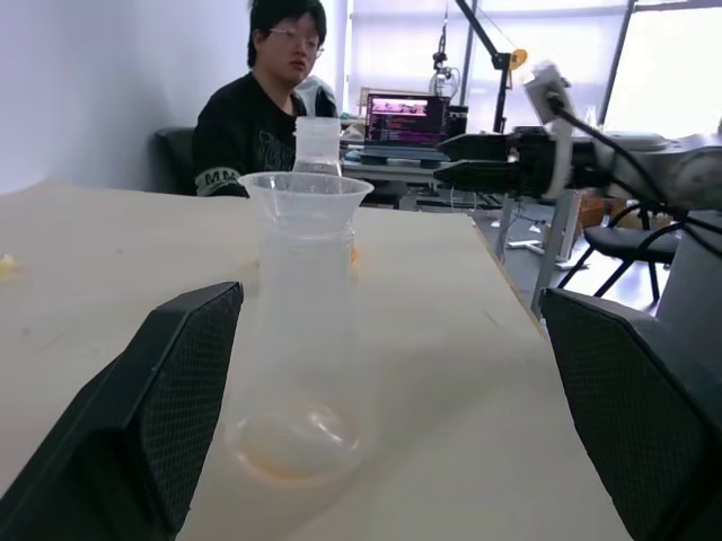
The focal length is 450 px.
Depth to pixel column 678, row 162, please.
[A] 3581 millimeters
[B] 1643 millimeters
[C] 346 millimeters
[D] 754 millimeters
C
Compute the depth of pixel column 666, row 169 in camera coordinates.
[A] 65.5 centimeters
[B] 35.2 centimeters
B
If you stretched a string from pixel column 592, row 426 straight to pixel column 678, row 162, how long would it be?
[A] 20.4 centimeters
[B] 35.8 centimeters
B
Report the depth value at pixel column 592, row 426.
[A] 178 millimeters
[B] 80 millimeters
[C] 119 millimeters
B
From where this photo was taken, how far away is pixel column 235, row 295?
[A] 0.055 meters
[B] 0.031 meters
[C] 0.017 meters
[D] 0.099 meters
D
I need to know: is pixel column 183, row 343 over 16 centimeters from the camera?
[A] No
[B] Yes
A
